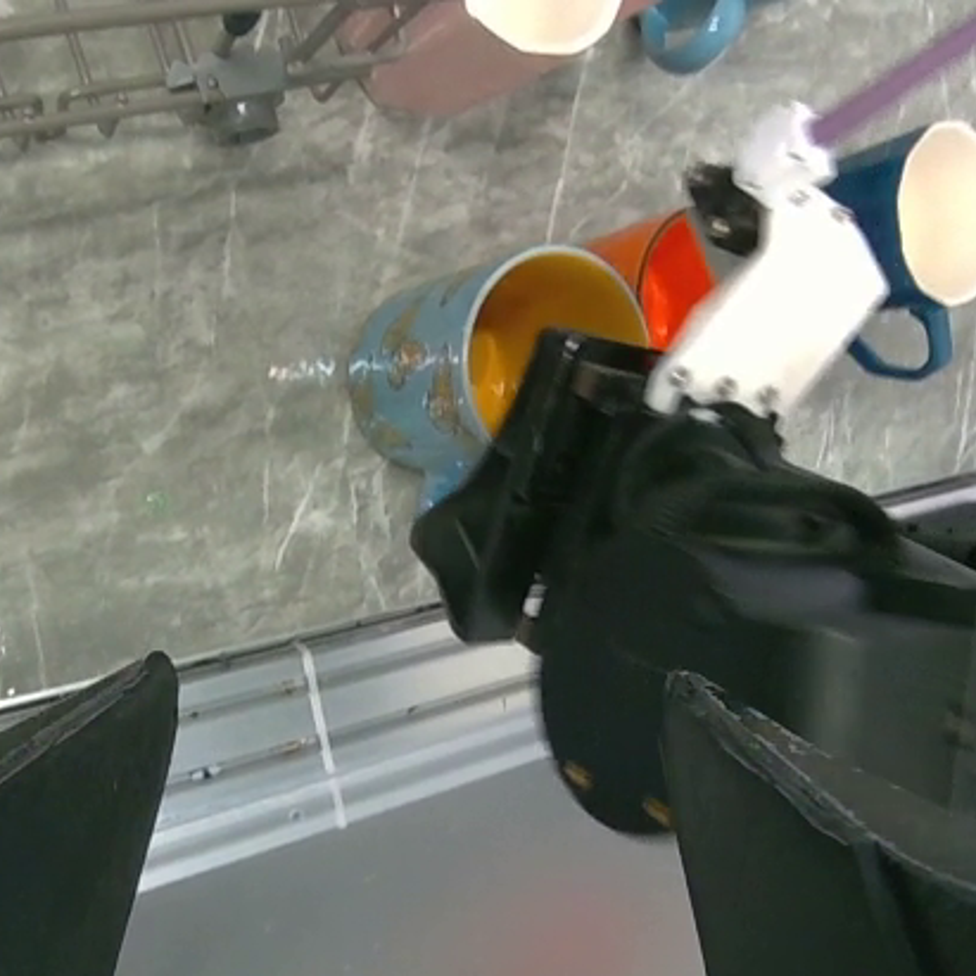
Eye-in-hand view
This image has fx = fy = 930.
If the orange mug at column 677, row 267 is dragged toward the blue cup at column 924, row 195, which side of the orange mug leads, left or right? Right.
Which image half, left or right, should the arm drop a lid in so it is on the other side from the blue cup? Left.
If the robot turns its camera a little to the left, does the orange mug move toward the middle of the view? No.
